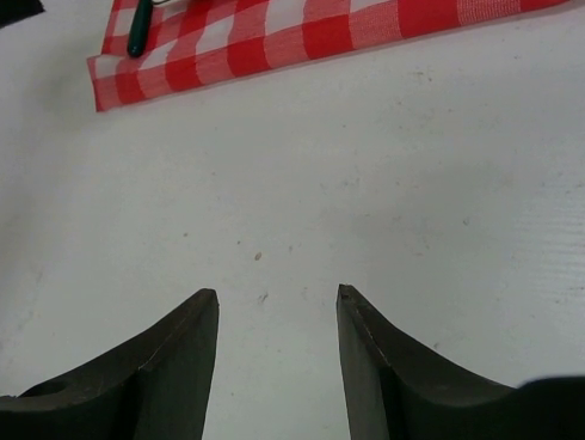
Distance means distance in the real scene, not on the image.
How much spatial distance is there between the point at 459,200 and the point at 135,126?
289mm

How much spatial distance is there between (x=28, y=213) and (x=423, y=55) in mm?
407

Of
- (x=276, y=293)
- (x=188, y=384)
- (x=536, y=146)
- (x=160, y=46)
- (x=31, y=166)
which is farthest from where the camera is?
(x=31, y=166)

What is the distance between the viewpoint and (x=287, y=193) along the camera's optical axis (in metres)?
0.304

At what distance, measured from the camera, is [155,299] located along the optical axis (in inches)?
13.54

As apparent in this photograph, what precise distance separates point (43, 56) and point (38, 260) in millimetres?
256

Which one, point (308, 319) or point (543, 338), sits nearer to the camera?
point (543, 338)

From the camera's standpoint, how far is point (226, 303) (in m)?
0.308

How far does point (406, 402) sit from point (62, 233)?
435 millimetres

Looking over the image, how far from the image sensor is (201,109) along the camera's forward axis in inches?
14.60

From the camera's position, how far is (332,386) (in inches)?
9.96

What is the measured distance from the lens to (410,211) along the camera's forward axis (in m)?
0.256

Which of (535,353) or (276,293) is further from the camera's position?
(276,293)

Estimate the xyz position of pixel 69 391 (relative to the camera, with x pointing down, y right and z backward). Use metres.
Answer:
(0.026, -0.034, -0.070)

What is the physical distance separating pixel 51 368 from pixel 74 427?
0.392 meters

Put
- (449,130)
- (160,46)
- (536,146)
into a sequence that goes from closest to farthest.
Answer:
(536,146), (449,130), (160,46)

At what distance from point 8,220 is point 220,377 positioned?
1.104 ft

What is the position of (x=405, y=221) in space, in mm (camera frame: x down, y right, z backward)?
(1, 61, -256)

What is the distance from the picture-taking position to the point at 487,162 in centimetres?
24.1

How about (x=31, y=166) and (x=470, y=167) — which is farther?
(x=31, y=166)

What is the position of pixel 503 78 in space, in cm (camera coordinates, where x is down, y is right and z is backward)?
(-7.4, 11.0, -24.7)

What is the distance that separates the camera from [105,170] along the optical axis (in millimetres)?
420

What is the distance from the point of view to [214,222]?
332mm
